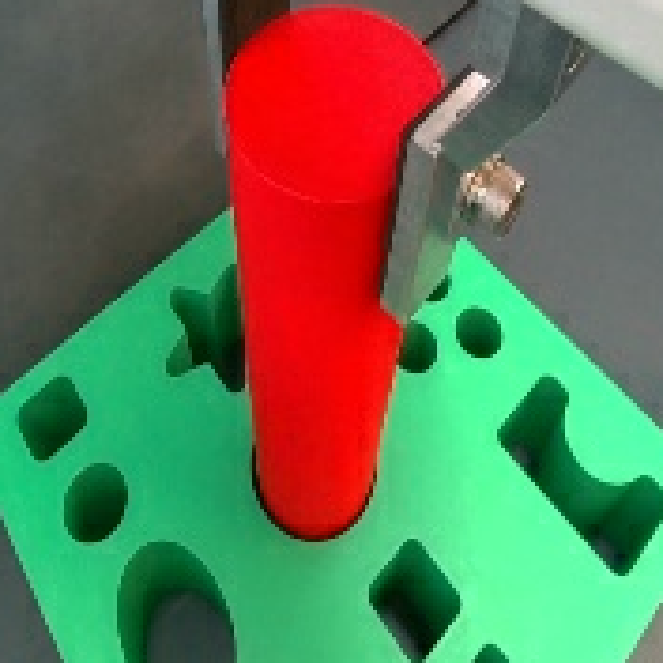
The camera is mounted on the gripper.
Q: i need the depth for the spot at pixel (438, 246)
I need it in millimeters. Roughly is fine. Return JSON.
A: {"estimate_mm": 124}
Q: which is deeper the spot at pixel (160, 291) or the spot at pixel (649, 337)
Return JSON.
A: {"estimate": "spot at pixel (649, 337)"}
Q: Let me know the depth of the spot at pixel (506, 288). I need it in millimeters. Roughly is fine. Return JSON.
A: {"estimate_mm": 292}
